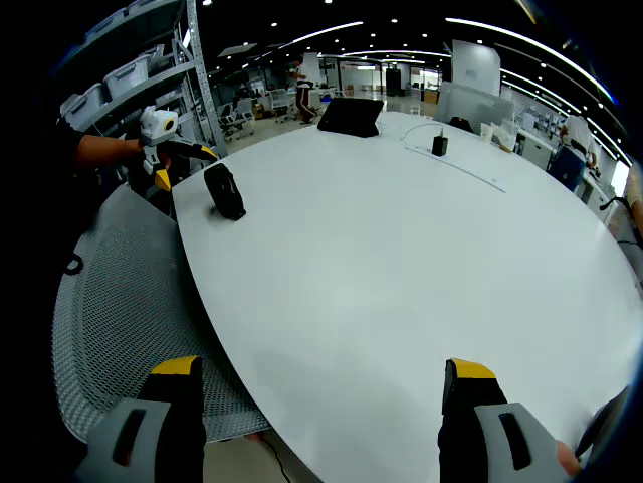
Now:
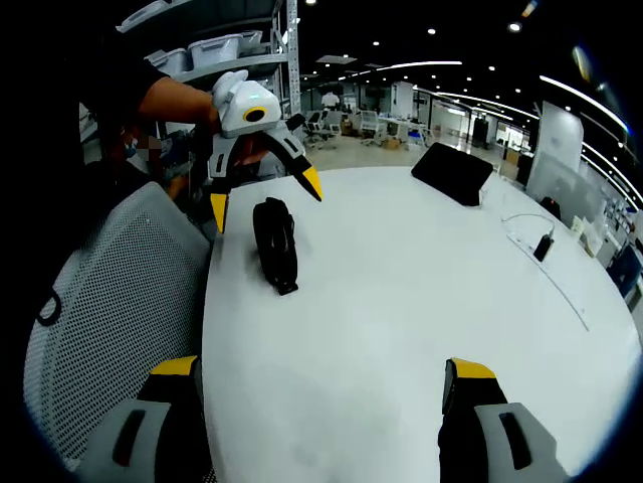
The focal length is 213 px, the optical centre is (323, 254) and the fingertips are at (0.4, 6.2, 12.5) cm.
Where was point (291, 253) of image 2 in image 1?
[237, 193]
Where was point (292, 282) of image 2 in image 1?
[242, 209]
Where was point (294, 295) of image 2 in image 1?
[246, 219]
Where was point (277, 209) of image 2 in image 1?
[220, 168]
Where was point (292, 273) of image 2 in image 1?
[240, 205]
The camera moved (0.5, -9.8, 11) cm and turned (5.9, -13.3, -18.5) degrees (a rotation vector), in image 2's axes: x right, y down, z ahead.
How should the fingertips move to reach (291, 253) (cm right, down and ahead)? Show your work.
In image 1: (237, 193)
Lens distortion: too large to triangulate
Depth by eye ~ 25.1 cm
Right of the camera = (x - centre x) * depth / focal length = (291 - 323) * 25.1 / 213 = -3.8 cm
Down from the camera = (y - centre y) * depth / focal length = (253 - 254) * 25.1 / 213 = -0.1 cm
From the fingertips = (right, down, depth) - fingertips = (-3.8, -0.1, 25.1) - (0.4, 6.2, 12.5) = (-4.2, -6.3, 12.6) cm
Between the fingers? no
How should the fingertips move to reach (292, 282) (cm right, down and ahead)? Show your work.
In image 1: (242, 209)
Lens distortion: too large to triangulate
Depth by eye ~ 25.2 cm
Right of the camera = (x - centre x) * depth / focal length = (292 - 323) * 25.2 / 213 = -3.7 cm
Down from the camera = (y - centre y) * depth / focal length = (282 - 254) * 25.2 / 213 = 3.3 cm
From the fingertips = (right, down, depth) - fingertips = (-3.7, 3.3, 25.2) - (0.4, 6.2, 12.5) = (-4.1, -2.9, 12.7) cm
Between the fingers? no
